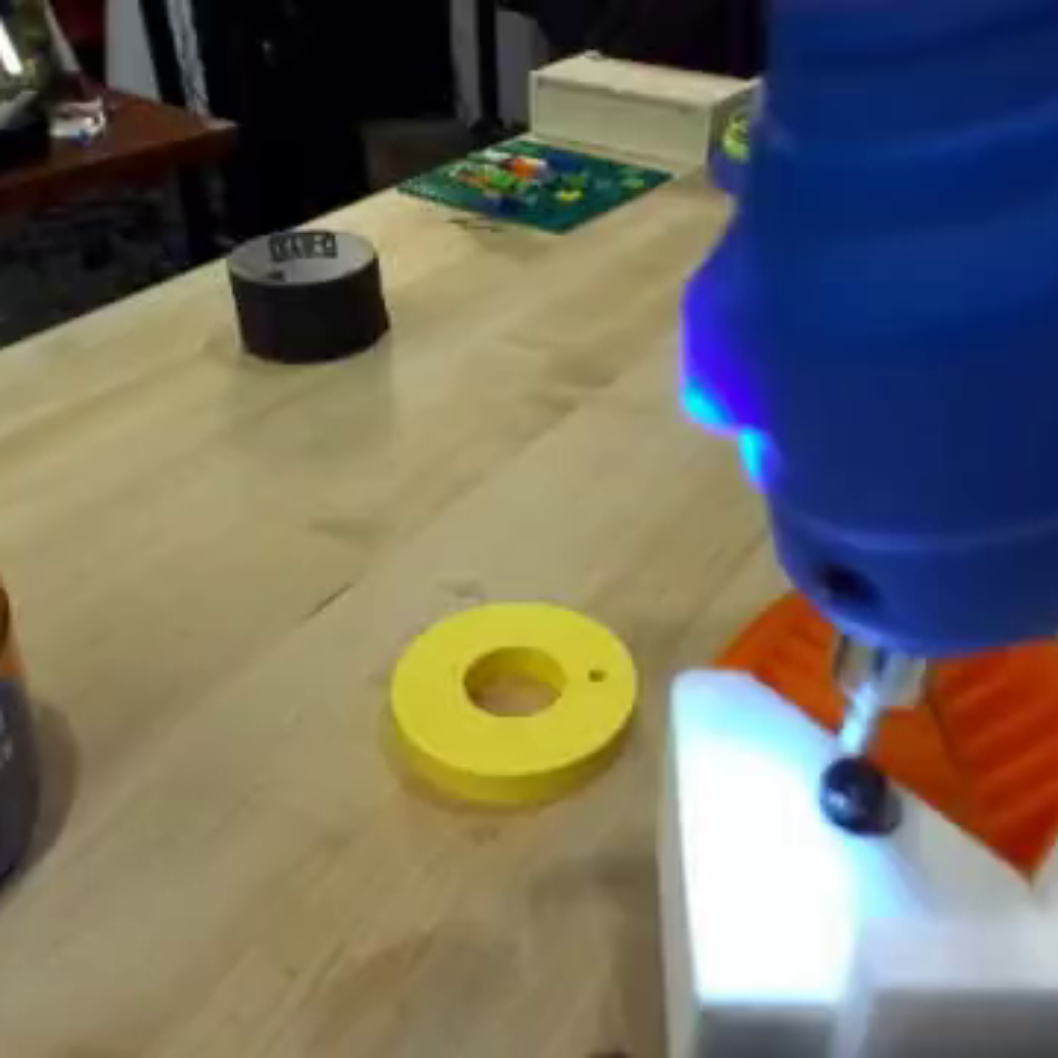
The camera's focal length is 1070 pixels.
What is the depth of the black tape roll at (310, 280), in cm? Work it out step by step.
Physical span ≈ 8.0 cm
Edge pixels: (239, 308), (380, 282)
Apparent span = √((380 − 239)² + (308 − 282)²) = 143 px
Depth = focal length × physical span ÷ apparent span = 1070 × 8.0 ÷ 143 = 59.9 cm
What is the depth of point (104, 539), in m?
0.476
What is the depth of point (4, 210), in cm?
117.4
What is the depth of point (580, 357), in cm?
63.4
